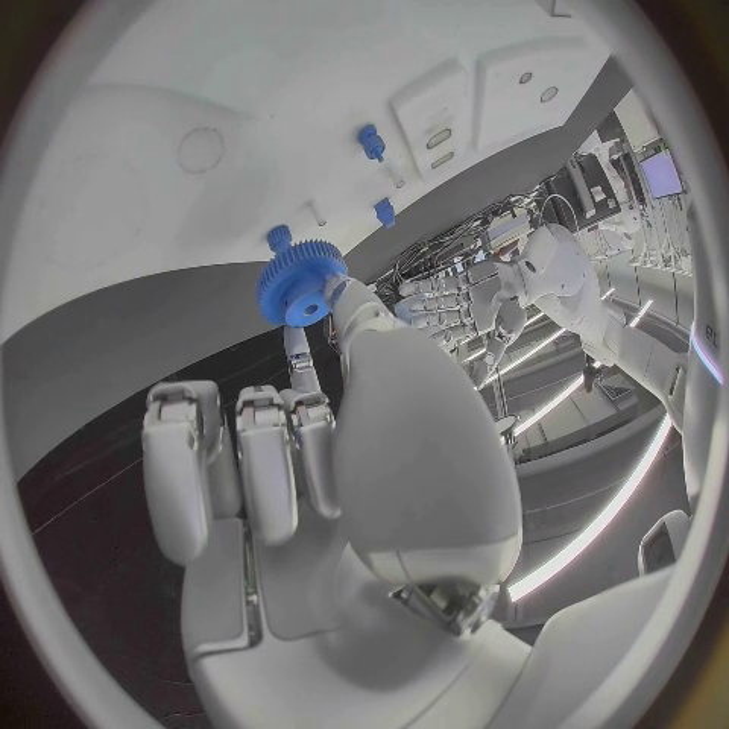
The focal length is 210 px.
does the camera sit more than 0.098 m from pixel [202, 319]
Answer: Yes
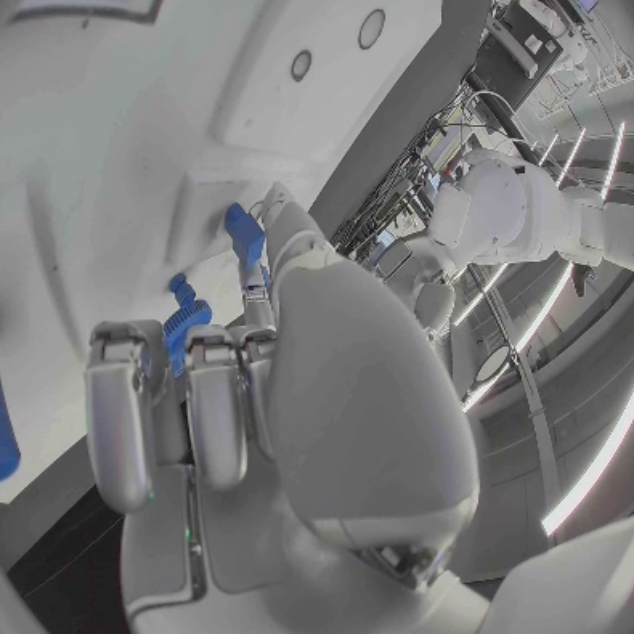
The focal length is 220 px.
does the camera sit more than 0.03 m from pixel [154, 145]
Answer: Yes
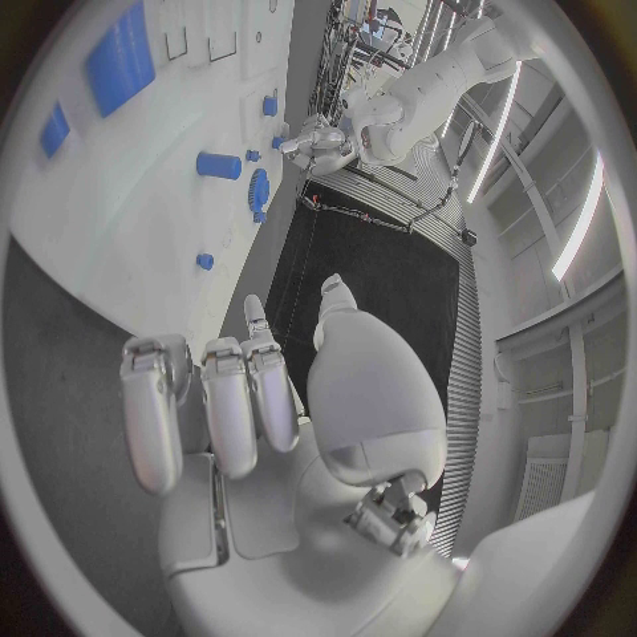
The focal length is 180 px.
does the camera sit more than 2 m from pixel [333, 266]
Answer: No
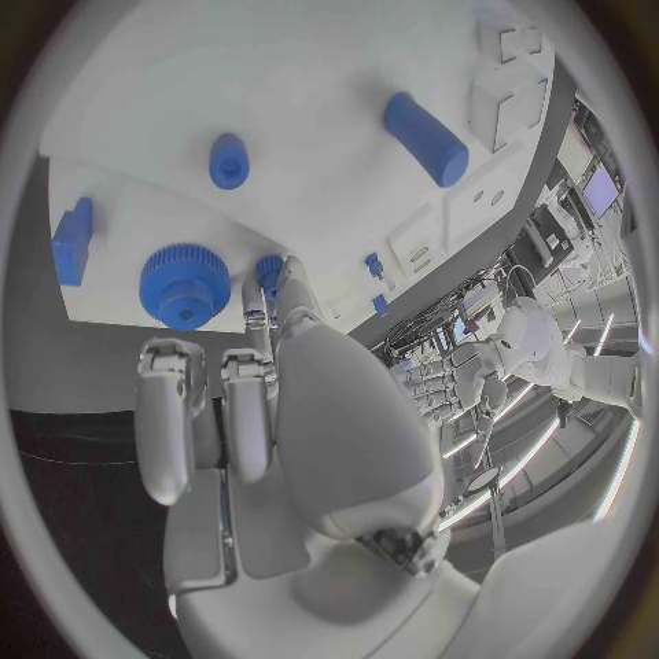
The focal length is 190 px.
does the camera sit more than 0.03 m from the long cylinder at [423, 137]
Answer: Yes
